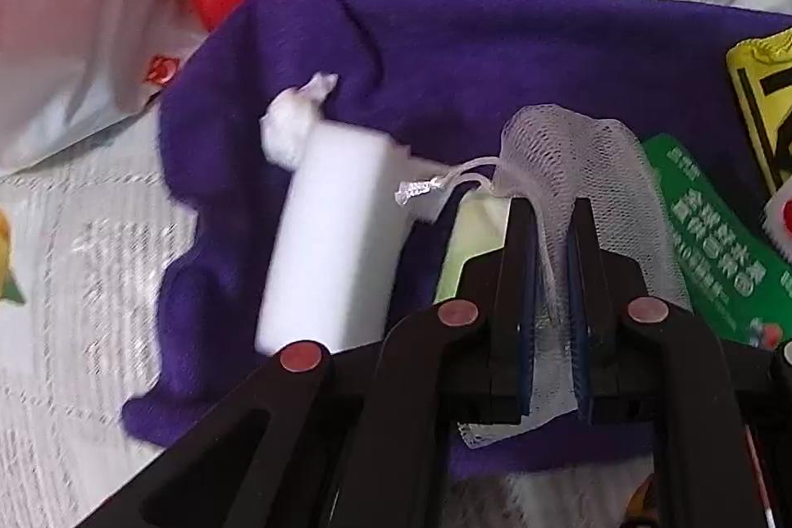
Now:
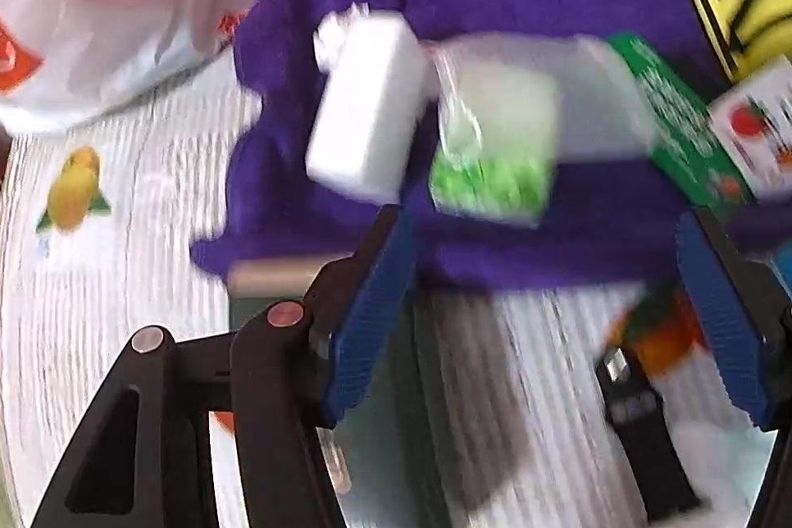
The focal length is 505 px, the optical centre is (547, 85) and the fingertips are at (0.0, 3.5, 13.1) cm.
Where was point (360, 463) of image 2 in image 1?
out of view
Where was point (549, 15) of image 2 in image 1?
[566, 99]
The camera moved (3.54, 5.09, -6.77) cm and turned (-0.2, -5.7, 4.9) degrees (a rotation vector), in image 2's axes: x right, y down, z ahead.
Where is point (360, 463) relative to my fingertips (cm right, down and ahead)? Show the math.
Same point in image 1: out of view, so can't triangulate
Estimated depth ≈ 12.7 cm
Right of the camera ≈ -6.4 cm
Down from the camera ≈ 12.9 cm
From the fingertips = (right, down, depth) - fingertips = (-6.4, 12.9, 12.7) - (0.0, 3.5, 13.1) = (-6.4, 9.4, -0.4) cm
Between the fingers? no
